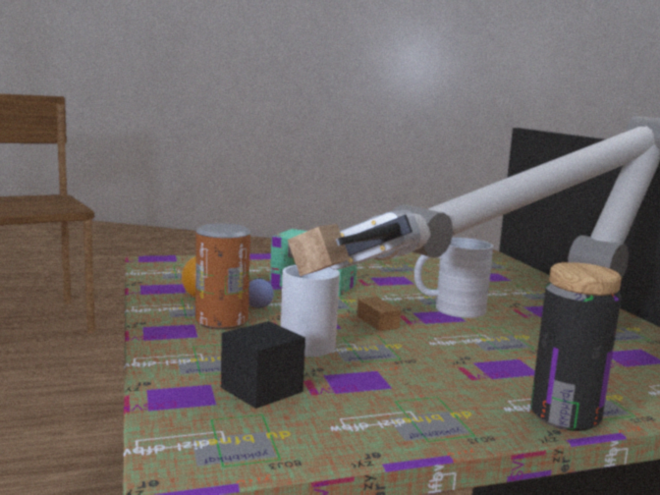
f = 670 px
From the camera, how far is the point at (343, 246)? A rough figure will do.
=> In this image, the depth of the point at (343, 246) is roughly 536 mm.
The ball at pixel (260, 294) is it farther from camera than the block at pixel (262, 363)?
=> Yes
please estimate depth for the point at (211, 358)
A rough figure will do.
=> Relative to the camera, the point at (211, 358) sits at a depth of 748 mm.
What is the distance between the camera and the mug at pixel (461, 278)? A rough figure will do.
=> Seen from the camera, the mug at pixel (461, 278) lies at a depth of 915 mm.
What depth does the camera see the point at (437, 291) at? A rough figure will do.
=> Along the camera's viewing axis, the point at (437, 291) is 949 mm out.
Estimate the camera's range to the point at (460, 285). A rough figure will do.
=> Along the camera's viewing axis, the point at (460, 285) is 917 mm out.
